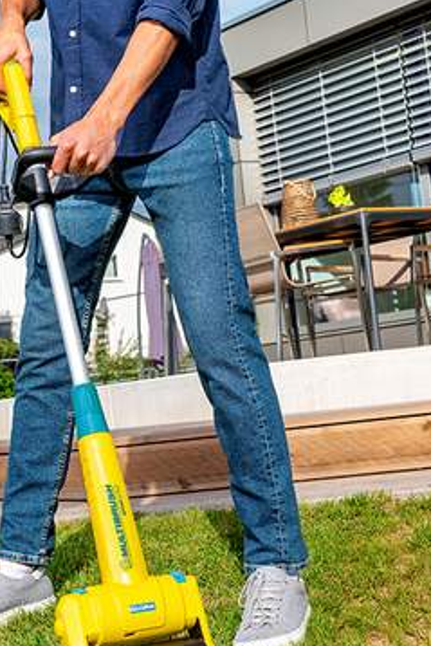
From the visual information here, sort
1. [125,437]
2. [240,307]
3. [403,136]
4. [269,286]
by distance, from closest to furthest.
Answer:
[240,307] → [125,437] → [269,286] → [403,136]

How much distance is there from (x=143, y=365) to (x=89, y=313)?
23.2 ft

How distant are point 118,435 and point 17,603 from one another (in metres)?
3.10

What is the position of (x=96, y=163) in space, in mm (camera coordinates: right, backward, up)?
(-255, -2532, 342)

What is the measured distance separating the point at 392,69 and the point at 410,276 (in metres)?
1.99

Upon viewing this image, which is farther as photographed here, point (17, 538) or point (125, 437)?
point (125, 437)

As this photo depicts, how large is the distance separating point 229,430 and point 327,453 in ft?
8.17

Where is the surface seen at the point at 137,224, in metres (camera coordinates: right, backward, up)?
(-2.92, -44.64, 3.70)

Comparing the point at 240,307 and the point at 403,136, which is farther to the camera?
the point at 403,136

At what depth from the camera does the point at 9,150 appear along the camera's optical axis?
323 cm

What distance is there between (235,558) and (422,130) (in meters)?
6.73

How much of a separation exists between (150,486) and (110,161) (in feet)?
11.0

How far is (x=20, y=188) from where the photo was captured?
268cm

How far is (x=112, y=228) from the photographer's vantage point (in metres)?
2.97

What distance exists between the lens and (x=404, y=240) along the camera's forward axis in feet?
28.6

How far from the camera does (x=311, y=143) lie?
34.7 feet

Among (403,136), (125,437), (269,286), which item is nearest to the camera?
(125,437)

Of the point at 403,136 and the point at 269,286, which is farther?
the point at 403,136

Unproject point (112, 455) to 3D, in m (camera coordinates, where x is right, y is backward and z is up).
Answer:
(-0.21, -2.46, -0.27)

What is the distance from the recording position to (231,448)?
9.32 feet

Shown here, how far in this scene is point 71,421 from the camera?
9.82ft

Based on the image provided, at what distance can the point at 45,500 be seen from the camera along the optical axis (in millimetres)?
2980

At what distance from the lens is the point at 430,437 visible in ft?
16.7
